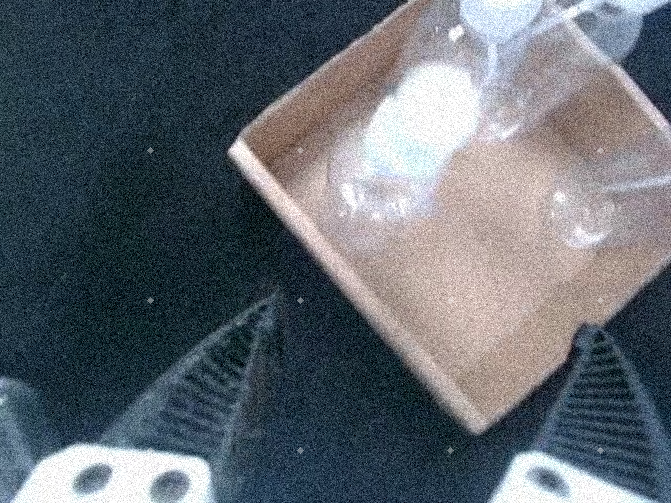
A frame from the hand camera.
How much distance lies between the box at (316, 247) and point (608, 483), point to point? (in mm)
My estimate is 129 mm.
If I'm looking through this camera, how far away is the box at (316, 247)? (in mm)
It's 186 mm away.
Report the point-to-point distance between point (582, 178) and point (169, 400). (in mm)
approx 232 mm
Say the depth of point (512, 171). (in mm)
Approximately 245 mm.
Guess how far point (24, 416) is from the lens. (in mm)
Roughly 219 mm.
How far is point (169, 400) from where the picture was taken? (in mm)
Roughly 91 mm.
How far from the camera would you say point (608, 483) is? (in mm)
Depth: 71 mm.
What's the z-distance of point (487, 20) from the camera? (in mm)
Roughly 151 mm from the viewpoint.
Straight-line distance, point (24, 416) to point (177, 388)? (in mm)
My estimate is 174 mm.
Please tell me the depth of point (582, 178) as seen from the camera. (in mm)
The depth is 246 mm.
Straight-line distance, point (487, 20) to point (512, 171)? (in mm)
My estimate is 109 mm.
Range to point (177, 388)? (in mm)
Somewhere near 94 mm.
